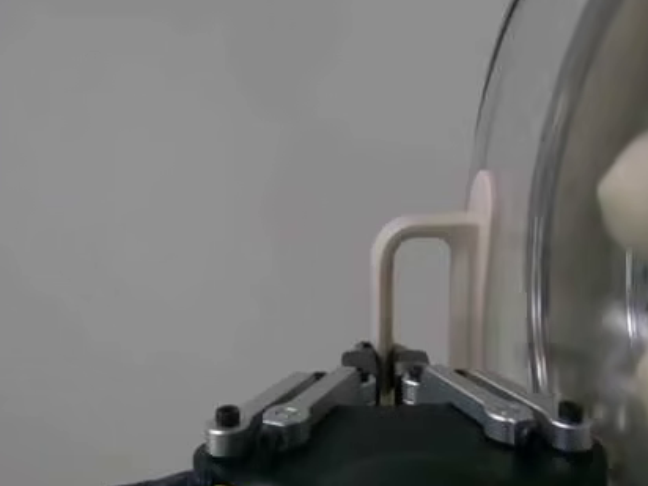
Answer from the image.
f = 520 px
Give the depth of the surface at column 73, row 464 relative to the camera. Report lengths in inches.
I'd estimate 25.6 inches.

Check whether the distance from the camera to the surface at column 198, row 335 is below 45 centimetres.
No.

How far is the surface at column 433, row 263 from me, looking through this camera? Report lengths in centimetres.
I'd say 56.4 centimetres.

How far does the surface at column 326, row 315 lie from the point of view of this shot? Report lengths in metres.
Around 0.586 metres.

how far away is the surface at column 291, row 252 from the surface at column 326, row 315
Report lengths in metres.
About 0.082 metres apart.

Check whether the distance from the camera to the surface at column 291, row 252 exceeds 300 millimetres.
Yes.

